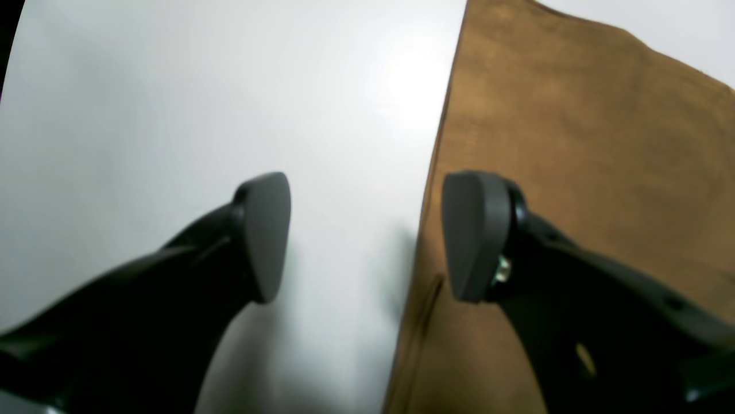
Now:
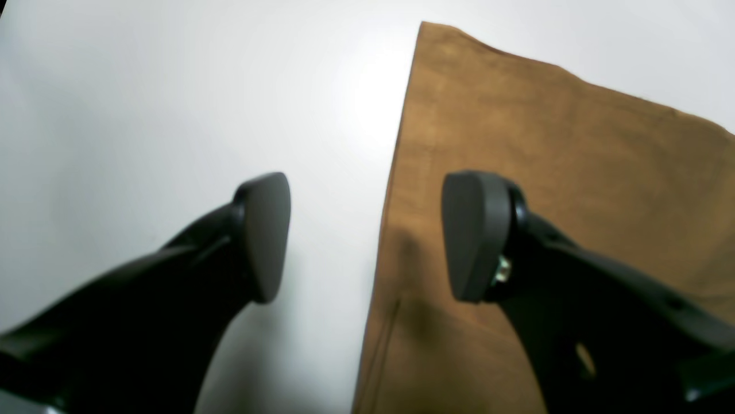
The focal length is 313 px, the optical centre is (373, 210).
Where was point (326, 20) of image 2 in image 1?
out of view
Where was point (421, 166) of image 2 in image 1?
[468, 140]
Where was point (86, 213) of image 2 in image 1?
[123, 185]
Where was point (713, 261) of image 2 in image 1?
out of view
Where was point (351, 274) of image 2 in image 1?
[392, 252]
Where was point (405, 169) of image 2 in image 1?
[451, 143]
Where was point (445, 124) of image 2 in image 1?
[496, 95]
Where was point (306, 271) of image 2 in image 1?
[345, 248]
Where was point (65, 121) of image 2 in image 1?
[98, 90]
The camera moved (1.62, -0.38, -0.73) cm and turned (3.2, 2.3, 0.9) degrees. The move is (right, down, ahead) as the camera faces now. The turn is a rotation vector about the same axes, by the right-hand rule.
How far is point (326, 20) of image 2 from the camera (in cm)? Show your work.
In image 1: out of view, so can't triangulate
Depth by eye ≈ 18.0 cm
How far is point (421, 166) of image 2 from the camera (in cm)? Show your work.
In image 1: (468, 140)
Lens distortion: small
Corrected for the turn = (468, 140) rotated by (-3.2, -2.3, -0.9) degrees = (453, 157)
Shift in x = 453 − 421 = 32 px
Pixels from centre = 453 − 373 = 80 px
Depth = (focal length × move right − pixels from centre × move ahead) ÷ shift = (313 × 1.62 − 80 × (-0.73)) ÷ 32 = (507.06 − (-58.4)) ÷ 32 = 565.46 ÷ 32 = 17.7 cm
